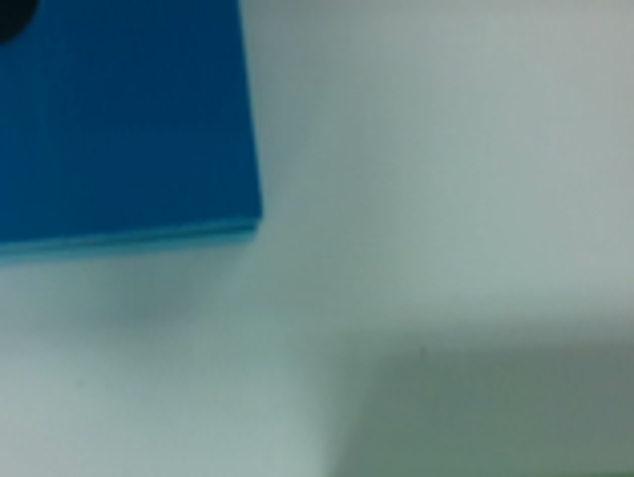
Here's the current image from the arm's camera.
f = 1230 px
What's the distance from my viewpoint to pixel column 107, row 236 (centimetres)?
16.9 centimetres
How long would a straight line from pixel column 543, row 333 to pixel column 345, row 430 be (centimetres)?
3.5 centimetres
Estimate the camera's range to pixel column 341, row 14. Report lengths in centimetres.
20.1 centimetres
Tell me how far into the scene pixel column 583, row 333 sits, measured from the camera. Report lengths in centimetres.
19.9 centimetres
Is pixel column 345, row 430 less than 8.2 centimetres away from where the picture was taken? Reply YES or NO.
NO
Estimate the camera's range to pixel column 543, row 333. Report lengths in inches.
7.8 inches
